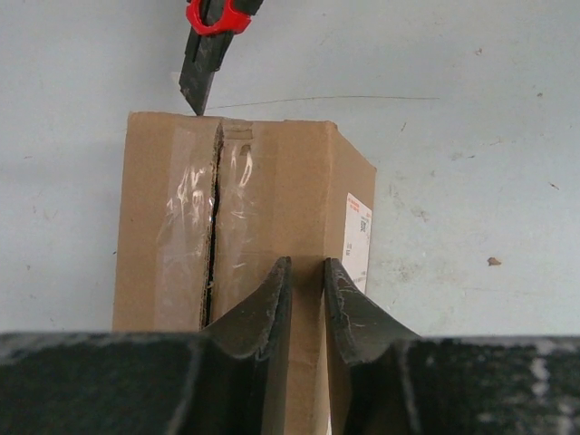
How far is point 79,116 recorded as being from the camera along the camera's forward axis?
36.3cm

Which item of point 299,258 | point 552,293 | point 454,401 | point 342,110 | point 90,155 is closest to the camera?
point 454,401

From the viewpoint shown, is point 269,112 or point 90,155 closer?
point 269,112

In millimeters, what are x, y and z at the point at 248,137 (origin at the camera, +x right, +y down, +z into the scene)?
(-16, -31, 153)

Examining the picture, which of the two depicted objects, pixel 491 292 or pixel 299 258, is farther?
pixel 491 292

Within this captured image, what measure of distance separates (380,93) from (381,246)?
102 mm

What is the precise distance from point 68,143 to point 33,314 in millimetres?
163

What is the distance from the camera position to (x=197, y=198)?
0.16 meters

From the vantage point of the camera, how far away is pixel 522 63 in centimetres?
22.5

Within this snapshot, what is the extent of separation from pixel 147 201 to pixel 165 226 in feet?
0.04

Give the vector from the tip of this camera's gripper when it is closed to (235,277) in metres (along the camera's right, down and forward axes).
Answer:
(-0.029, 0.005, 0.005)

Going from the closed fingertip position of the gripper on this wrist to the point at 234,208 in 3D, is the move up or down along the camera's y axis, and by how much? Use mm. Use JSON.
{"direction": "up", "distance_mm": 21}

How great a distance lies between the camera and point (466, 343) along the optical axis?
0.03 m

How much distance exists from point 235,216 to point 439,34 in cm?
18.8

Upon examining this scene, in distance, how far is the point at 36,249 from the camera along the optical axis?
379 mm

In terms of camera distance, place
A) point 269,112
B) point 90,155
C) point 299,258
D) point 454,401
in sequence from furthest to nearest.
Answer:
1. point 90,155
2. point 269,112
3. point 299,258
4. point 454,401

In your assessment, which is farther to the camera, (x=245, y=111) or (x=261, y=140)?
(x=245, y=111)

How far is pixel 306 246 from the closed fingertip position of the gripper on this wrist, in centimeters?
0.8

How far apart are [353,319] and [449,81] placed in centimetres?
20.9

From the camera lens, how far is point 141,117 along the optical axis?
167 millimetres

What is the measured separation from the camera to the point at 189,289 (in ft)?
0.52

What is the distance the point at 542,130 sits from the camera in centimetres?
21.9

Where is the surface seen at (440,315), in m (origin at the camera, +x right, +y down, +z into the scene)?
(0.095, 0.062, 0.239)

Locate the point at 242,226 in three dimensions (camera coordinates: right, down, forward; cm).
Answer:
(-1.8, 0.3, 15.3)

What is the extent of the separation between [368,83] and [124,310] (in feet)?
0.66

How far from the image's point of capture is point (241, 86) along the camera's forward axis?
0.30 m

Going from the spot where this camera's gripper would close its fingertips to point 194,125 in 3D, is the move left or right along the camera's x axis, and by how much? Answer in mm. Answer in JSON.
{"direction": "left", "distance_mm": 46}
